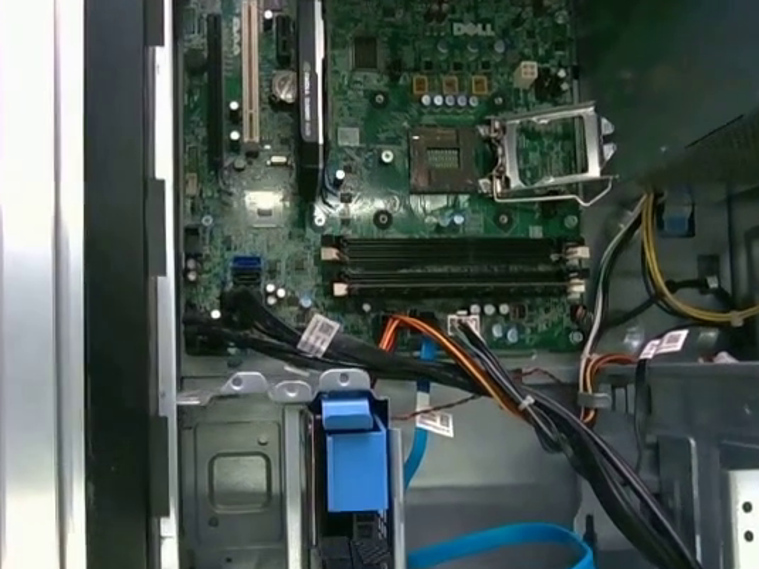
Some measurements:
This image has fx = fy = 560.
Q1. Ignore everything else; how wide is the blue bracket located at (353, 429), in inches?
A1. About 0.8 inches

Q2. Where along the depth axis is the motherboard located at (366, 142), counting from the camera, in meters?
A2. About 0.341 meters

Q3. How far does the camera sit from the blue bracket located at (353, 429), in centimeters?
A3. About 19.3 centimeters

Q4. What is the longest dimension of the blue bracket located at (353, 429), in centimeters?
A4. About 3.9 centimeters

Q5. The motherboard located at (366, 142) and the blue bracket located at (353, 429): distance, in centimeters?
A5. About 21.4 centimeters

